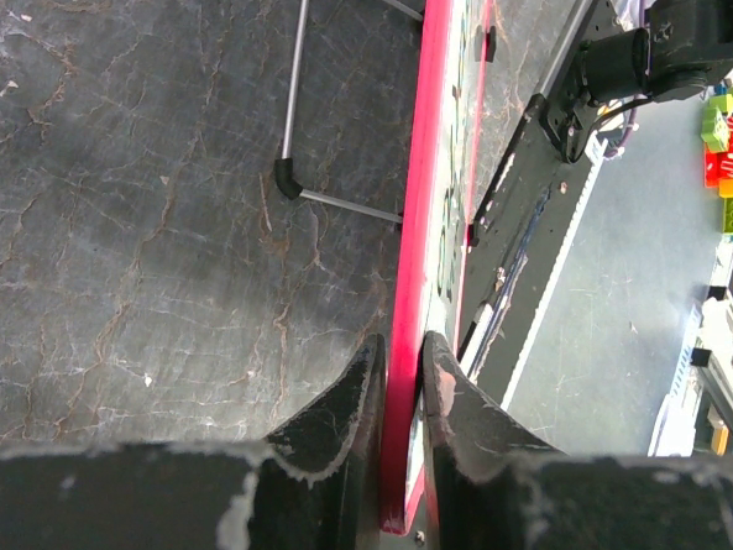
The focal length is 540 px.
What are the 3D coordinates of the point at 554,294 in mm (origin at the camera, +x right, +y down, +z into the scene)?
(189, 20, 524)

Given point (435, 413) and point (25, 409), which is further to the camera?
point (25, 409)

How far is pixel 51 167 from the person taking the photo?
0.260m

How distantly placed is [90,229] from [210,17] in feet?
0.442

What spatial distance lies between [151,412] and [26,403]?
2.21 inches

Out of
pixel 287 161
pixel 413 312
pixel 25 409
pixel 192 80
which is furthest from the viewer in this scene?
pixel 287 161

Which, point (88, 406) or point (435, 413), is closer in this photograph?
point (435, 413)

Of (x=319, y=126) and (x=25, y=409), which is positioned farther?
(x=319, y=126)

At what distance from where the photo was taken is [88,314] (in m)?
0.271

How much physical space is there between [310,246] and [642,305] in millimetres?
495

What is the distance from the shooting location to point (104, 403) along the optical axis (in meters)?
0.276

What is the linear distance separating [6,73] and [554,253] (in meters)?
0.446

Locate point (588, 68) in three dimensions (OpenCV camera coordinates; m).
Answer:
(0.223, -0.207, 0.518)

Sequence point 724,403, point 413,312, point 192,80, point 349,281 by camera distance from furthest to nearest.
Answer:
point 724,403, point 349,281, point 192,80, point 413,312

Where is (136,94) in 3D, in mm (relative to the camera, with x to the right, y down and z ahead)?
(-117, -92, 283)

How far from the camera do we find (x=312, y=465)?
6.8 cm

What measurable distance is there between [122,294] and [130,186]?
0.182 feet

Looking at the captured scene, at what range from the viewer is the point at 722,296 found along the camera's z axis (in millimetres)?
785

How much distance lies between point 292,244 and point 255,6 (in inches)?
5.58

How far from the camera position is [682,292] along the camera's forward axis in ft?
2.405

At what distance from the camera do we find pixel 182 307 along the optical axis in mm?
299

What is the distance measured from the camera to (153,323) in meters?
0.290

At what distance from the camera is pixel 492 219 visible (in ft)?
1.517
